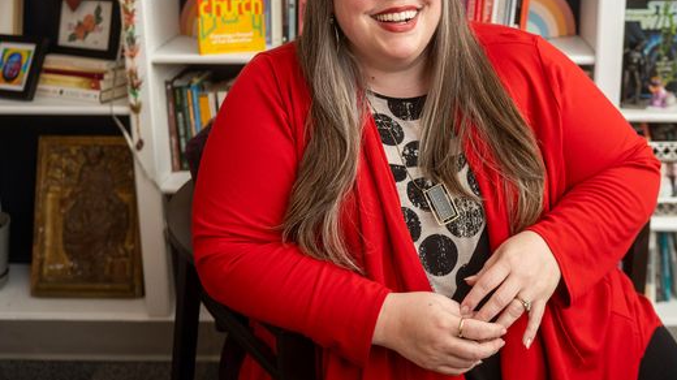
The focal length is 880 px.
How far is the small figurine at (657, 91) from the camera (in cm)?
244.5
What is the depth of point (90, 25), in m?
2.590
